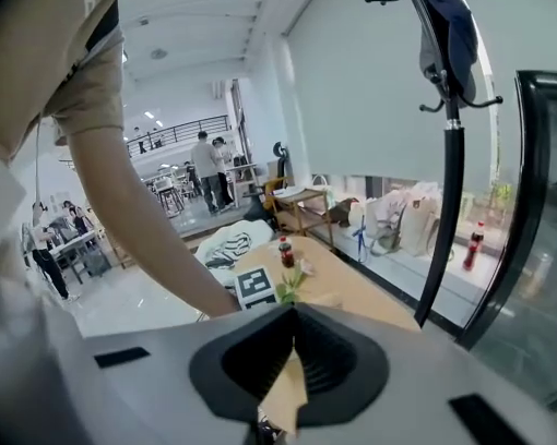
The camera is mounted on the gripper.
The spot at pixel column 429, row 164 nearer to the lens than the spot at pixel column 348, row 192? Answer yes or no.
Yes

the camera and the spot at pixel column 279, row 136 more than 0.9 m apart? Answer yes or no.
Yes

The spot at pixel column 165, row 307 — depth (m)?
1.34 m

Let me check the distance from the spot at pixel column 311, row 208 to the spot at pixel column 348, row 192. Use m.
0.63 m

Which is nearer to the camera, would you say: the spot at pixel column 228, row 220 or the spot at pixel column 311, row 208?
The spot at pixel column 311, row 208

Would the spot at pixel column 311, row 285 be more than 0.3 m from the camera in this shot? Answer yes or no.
Yes

